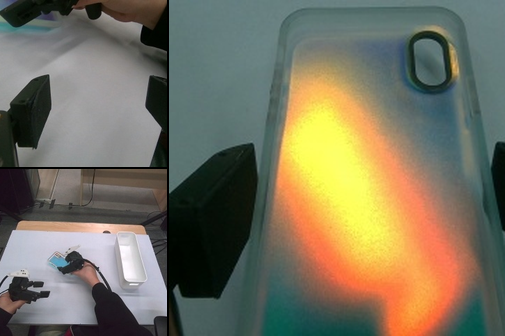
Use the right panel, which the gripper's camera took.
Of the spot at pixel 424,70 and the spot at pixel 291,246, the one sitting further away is the spot at pixel 424,70.
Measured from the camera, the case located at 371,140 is 9.1 centimetres away.
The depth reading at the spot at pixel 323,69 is 10.2 centimetres.
